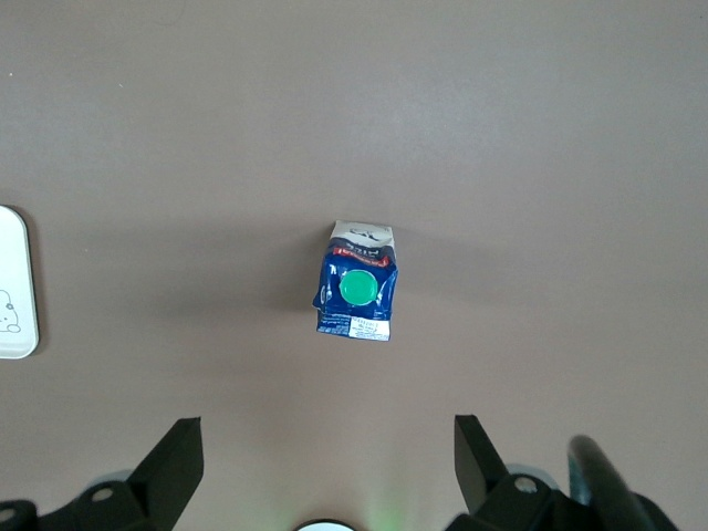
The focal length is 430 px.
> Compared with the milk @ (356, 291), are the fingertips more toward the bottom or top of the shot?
Bottom.
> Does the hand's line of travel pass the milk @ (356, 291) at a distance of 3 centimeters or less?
Yes.
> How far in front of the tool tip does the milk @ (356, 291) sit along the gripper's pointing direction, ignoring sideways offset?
About 224 millimeters.
